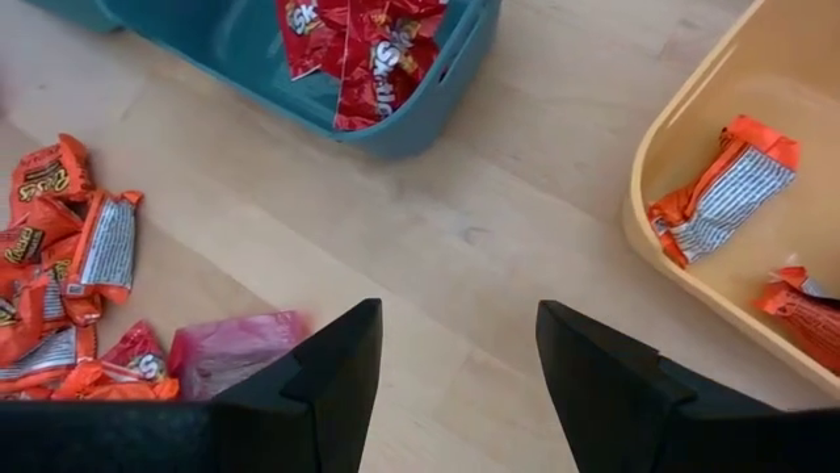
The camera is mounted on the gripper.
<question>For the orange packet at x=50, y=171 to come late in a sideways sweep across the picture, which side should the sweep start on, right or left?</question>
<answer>right</answer>
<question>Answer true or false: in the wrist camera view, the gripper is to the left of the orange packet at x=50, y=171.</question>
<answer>false</answer>
